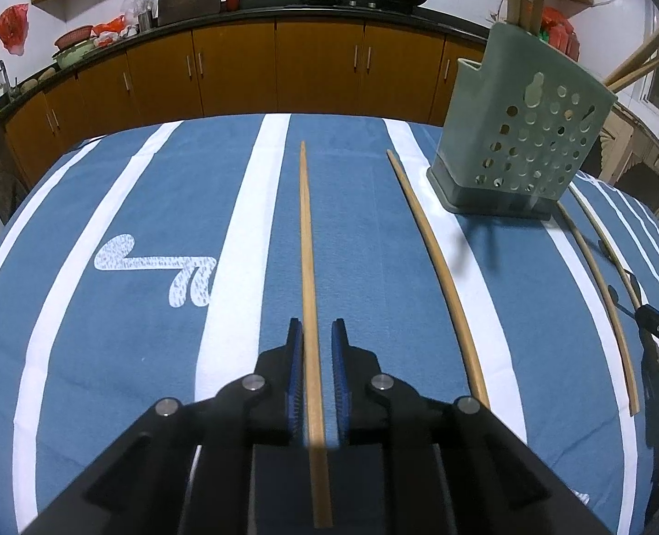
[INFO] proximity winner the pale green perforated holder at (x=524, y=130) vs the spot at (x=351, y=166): the pale green perforated holder at (x=524, y=130)
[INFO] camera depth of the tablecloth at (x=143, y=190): 19.2 centimetres
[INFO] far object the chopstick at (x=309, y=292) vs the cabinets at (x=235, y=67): the cabinets
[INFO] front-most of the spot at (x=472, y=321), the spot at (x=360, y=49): the spot at (x=472, y=321)
